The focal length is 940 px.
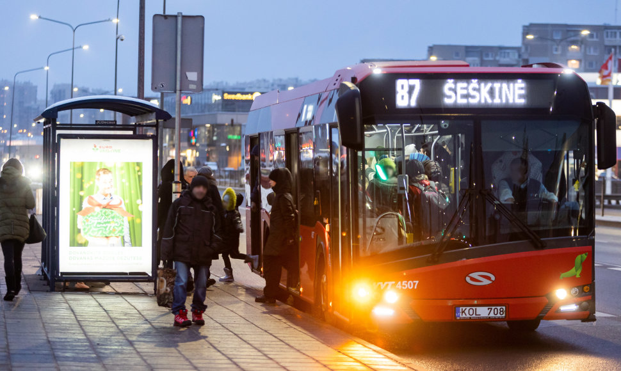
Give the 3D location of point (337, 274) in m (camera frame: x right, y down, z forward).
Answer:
(0.27, 0.91, 9.65)

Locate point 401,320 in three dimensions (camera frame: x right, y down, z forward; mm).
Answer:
(868, 1282, 8945)

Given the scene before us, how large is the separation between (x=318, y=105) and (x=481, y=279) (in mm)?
2942

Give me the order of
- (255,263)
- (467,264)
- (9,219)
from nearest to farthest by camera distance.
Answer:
(467,264) → (9,219) → (255,263)

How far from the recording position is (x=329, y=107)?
10.1m

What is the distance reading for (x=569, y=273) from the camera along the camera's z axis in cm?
898

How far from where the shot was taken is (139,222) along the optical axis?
472 inches

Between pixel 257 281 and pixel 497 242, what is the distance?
6636mm

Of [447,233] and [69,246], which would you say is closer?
[447,233]

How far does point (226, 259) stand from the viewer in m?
14.2

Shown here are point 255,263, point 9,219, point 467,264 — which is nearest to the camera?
point 467,264

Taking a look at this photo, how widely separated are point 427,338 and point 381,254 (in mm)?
1427

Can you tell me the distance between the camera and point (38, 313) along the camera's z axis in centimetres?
950

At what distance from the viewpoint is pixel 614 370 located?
7.96 m

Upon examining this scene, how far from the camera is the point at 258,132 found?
1423 cm

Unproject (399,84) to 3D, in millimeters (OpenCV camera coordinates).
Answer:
(865, -982, 9102)

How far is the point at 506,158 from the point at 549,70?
109cm

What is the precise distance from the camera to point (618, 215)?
3612cm

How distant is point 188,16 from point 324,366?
9448 millimetres

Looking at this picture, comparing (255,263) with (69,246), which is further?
(255,263)

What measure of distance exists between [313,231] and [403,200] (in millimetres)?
2209

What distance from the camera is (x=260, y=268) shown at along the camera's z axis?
1414 cm
